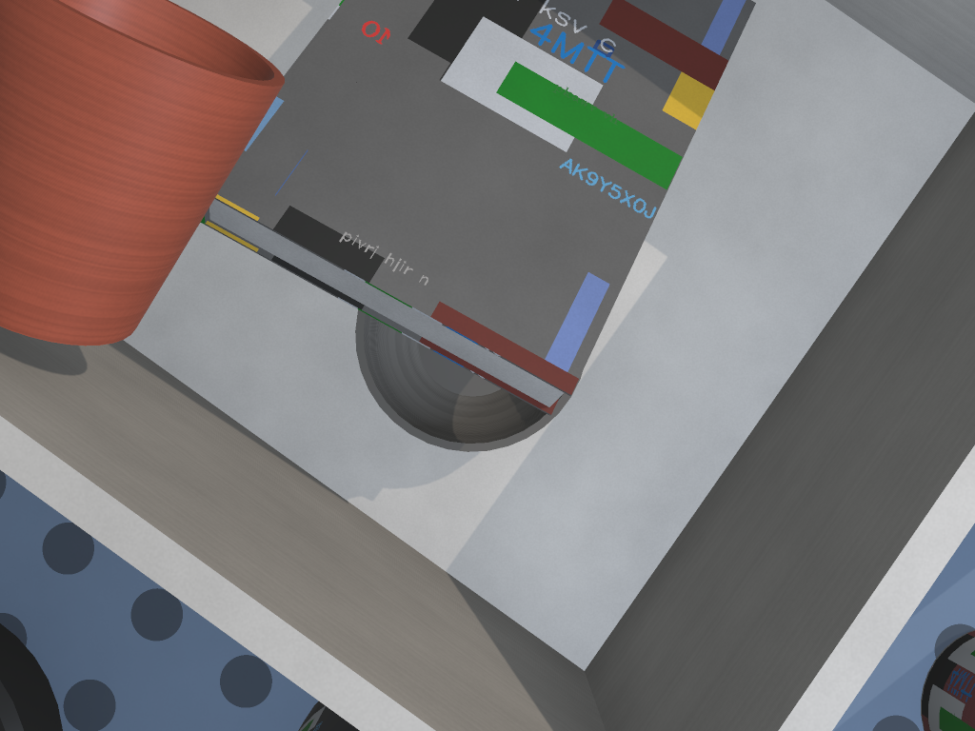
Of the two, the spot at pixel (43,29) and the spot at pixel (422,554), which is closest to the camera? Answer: Weighing the spot at pixel (43,29) against the spot at pixel (422,554) for camera distance, the nearer is the spot at pixel (43,29).
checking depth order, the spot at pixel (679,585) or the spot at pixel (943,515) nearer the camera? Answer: Comparing how far the spot at pixel (679,585) and the spot at pixel (943,515) are from the camera, the nearer is the spot at pixel (943,515).
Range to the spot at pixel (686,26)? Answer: From the viewpoint of this photo, the spot at pixel (686,26) is 340 mm away.
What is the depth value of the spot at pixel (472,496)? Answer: Seen from the camera, the spot at pixel (472,496) lies at a depth of 368 mm.
